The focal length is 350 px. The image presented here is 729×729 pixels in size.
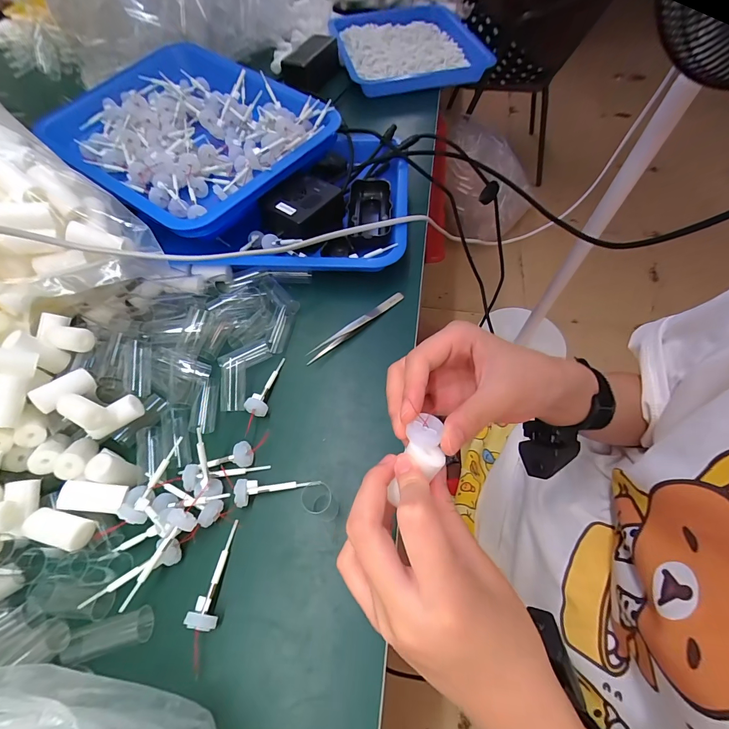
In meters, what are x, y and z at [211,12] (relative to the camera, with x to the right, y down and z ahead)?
(-0.260, -0.599, 0.590)

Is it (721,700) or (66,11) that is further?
(66,11)

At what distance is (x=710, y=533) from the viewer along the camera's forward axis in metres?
0.219

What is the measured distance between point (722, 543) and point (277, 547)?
293 millimetres

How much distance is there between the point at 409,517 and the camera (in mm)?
147

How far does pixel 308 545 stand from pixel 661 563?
10.18 inches

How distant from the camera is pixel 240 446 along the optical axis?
0.959 feet

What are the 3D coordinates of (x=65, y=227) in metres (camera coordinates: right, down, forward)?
(-0.262, -0.120, 0.304)

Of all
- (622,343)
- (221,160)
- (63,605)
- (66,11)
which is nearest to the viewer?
(63,605)

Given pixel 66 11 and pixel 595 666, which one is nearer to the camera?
pixel 595 666

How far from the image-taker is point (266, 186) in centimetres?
38.8

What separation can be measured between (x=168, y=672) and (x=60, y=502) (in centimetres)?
14.2

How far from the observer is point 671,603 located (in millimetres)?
228

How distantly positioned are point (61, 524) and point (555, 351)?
50.57 inches

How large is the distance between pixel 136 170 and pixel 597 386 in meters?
0.523

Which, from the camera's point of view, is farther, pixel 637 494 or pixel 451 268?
pixel 451 268

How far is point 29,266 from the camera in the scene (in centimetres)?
29.6

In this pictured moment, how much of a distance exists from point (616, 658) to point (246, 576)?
32.7 centimetres

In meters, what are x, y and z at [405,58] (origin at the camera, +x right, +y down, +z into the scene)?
(0.080, -0.605, 0.685)

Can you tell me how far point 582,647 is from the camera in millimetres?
320

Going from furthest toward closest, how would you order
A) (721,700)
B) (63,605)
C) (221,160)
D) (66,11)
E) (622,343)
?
(622,343) > (66,11) > (221,160) > (63,605) > (721,700)

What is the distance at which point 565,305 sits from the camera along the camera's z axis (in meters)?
1.334

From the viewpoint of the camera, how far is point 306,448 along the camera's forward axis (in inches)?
12.04
